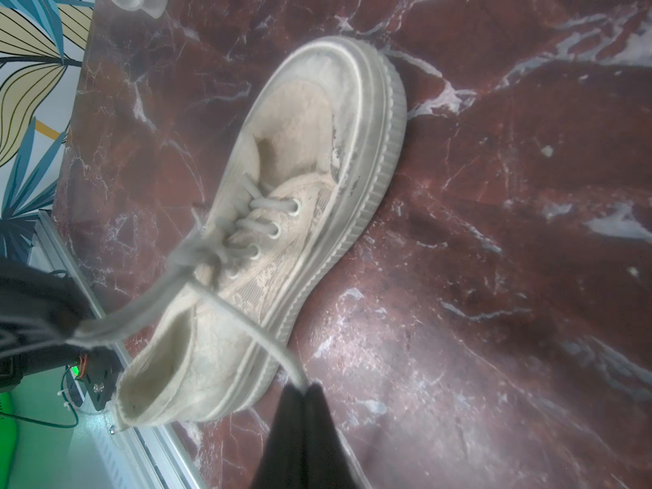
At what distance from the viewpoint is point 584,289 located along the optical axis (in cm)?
13.1

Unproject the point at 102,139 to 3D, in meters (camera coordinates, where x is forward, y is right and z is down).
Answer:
(0.363, -0.322, -0.141)

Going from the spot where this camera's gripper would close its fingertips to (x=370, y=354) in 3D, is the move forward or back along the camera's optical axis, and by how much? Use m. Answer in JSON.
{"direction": "forward", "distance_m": 0.078}

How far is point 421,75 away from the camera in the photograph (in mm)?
164

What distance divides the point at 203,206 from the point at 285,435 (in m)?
0.226

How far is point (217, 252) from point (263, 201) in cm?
3.5

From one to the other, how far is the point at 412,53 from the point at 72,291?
196 mm

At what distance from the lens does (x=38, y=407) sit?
435mm

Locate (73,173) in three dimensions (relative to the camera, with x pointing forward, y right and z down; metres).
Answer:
(0.412, -0.419, -0.109)

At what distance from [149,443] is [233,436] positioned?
135 millimetres

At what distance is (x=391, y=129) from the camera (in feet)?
0.474

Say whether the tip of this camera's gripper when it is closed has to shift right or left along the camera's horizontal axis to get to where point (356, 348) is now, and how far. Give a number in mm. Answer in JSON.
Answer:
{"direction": "right", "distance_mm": 27}

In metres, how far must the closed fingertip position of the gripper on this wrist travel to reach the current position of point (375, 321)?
0.086

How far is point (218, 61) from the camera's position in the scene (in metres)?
0.248

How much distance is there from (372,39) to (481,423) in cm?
21.3

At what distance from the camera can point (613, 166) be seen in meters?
0.127

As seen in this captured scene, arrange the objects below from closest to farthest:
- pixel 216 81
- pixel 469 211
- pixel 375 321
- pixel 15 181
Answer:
1. pixel 469 211
2. pixel 375 321
3. pixel 216 81
4. pixel 15 181

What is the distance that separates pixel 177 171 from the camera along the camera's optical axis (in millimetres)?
273

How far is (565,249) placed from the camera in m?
0.134

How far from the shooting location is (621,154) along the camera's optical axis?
0.126 m

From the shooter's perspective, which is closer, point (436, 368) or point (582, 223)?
point (582, 223)

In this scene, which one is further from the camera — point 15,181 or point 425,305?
point 15,181

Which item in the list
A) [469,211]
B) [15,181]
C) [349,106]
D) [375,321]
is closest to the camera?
[349,106]

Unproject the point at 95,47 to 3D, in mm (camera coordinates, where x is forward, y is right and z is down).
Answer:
(384, -355, -282)

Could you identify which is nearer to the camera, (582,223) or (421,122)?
(582,223)

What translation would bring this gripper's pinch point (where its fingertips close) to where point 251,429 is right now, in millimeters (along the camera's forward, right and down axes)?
(122, -52, 89)
